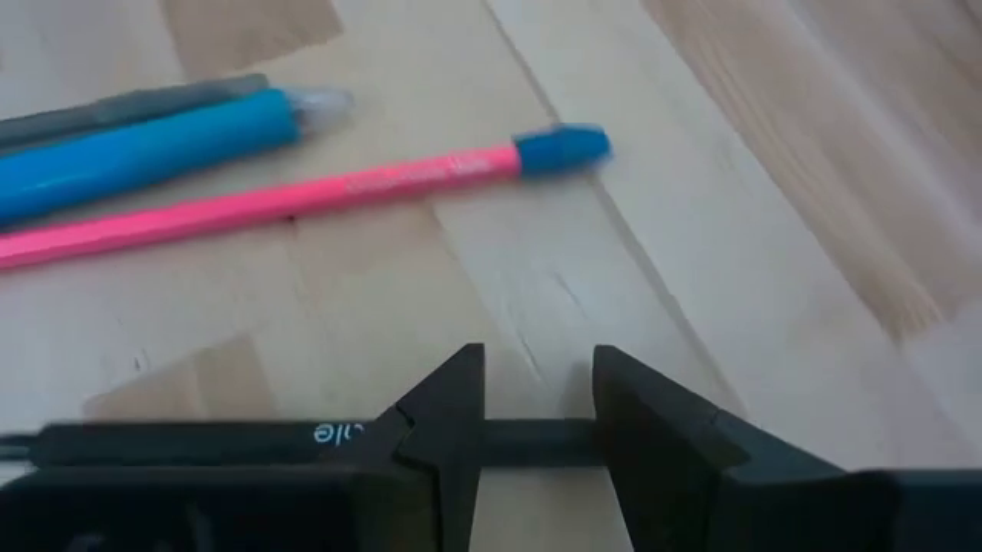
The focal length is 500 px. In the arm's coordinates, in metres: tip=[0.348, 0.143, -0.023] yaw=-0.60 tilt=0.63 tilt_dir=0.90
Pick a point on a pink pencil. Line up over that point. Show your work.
Pink pencil: pixel (550, 152)
Where the gripper would land: (540, 364)
Gap right in the image ≈ 0.002 m
Gap up in the image ≈ 0.046 m
Image right, in the arm's axes = (cos(yaw), sin(yaw)) = (cos(-0.60), sin(-0.60)) = (0.825, -0.565)
Image up, in the arm's axes = (-sin(yaw), cos(yaw)) = (0.565, 0.825)
Move = gap right × image right + gap up × image up = 0.002 × (0.825, -0.565) + 0.046 × (0.565, 0.825) = (0.028, 0.037) m
Goal = tip + move = (0.348, 0.143) + (0.028, 0.037) = (0.376, 0.180) m
Distance to move = √(0.028² + 0.037²) = 0.046 m
Lined up to begin with (within 0.02 m)? 0.046 ≥ 0.02, so no
